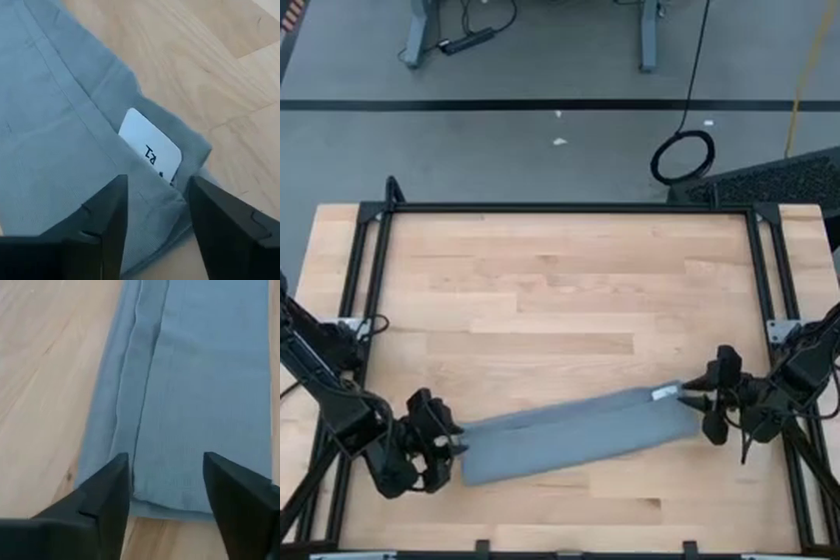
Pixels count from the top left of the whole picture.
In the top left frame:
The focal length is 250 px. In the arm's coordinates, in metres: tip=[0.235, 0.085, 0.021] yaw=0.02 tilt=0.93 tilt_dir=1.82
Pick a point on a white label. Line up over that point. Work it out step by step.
White label: pixel (151, 156)
Going straight down, the gripper lands at: (173, 205)
Offset right in the picture: about -0.011 m
Offset up in the picture: about 0.032 m
Picture right, in the arm's axes = (cos(yaw), sin(yaw)) = (cos(0.02), sin(0.02)) = (1.000, 0.020)
Picture up, in the arm's axes = (-sin(yaw), cos(yaw)) = (-0.020, 1.000)
Move = offset right * picture right + offset up * picture up = -0.011 * (1.000, 0.020) + 0.032 * (-0.020, 1.000) = (-0.012, 0.032) m
New position = tip + move = (0.235, 0.085) + (-0.012, 0.032) = (0.223, 0.117) m
Length of the move = sqrt((-0.012)^2 + 0.032^2) = 0.034 m
Lined up to begin with (within 0.02 m)? 0.034 >= 0.02, so no
